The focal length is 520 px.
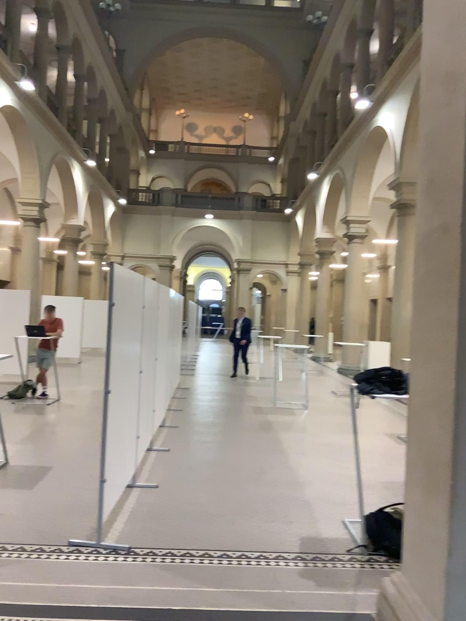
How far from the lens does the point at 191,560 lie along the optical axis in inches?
131

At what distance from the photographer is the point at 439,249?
2.46m

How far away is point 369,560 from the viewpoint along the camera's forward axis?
3389 millimetres

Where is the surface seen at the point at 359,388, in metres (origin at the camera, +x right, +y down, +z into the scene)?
(0.89, 0.59, 3.64)

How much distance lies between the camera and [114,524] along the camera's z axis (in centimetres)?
385

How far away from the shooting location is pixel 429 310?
8.25ft

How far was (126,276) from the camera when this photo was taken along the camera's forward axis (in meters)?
3.92

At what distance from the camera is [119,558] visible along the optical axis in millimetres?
3326

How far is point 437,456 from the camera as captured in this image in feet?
7.79

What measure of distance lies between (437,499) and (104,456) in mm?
2233

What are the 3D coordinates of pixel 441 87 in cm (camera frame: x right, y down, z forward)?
(103, -107, 255)

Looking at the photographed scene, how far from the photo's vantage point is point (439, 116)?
8.34 ft

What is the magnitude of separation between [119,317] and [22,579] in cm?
175

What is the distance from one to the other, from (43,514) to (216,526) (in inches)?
52.2

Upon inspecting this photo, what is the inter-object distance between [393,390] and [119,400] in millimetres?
2042

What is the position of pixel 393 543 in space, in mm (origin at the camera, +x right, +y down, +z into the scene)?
(1091, 1624, 3504)

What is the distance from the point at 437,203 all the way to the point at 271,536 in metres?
2.57
